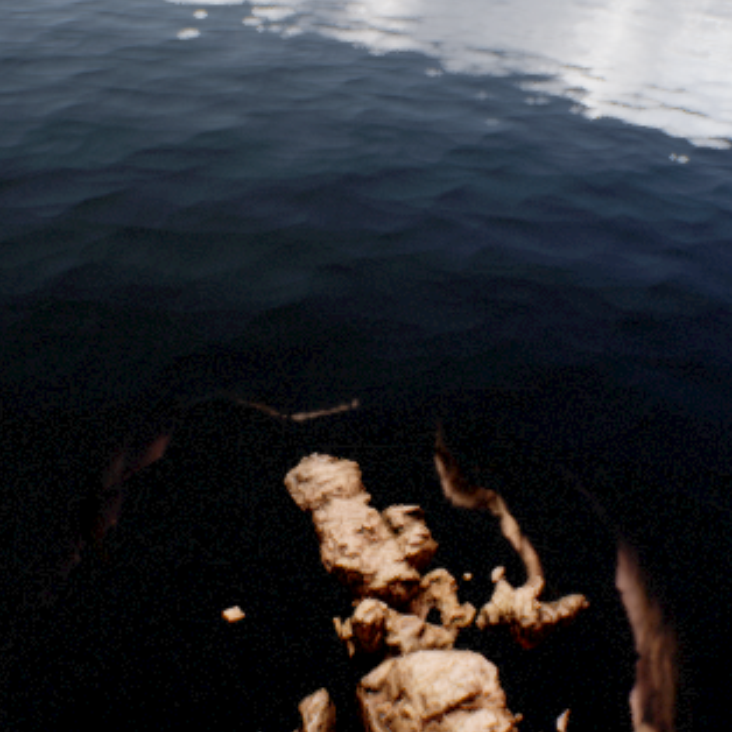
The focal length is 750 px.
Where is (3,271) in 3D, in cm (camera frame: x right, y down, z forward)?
(-1576, -416, 3179)

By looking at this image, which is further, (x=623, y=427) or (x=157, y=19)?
(x=157, y=19)

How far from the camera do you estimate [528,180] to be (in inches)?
1867

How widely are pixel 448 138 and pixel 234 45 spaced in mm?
23238

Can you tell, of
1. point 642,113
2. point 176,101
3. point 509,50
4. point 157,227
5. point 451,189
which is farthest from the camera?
point 509,50

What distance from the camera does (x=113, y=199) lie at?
3812 cm

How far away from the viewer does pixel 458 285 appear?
36056 millimetres

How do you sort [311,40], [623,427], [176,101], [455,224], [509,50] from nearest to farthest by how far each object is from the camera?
1. [623,427]
2. [455,224]
3. [176,101]
4. [311,40]
5. [509,50]

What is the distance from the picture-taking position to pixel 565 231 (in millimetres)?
42320

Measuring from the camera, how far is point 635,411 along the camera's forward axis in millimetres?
30308

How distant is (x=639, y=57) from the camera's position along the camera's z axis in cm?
7715

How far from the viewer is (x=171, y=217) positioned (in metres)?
37.5

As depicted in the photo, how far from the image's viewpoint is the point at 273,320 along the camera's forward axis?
104 feet

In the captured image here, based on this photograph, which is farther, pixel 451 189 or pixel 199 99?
pixel 199 99

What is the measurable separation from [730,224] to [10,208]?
4127 centimetres

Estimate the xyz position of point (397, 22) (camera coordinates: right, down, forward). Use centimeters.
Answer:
(321, -3587, 7573)

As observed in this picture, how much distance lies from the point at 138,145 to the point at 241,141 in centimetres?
636

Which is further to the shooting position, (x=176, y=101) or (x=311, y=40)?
(x=311, y=40)

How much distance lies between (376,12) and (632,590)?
70707 mm

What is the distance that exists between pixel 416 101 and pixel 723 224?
2414 cm

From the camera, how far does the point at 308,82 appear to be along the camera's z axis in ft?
187

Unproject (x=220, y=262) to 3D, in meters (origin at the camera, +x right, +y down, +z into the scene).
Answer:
(-6.91, -4.98, 34.83)

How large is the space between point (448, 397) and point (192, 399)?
386 inches
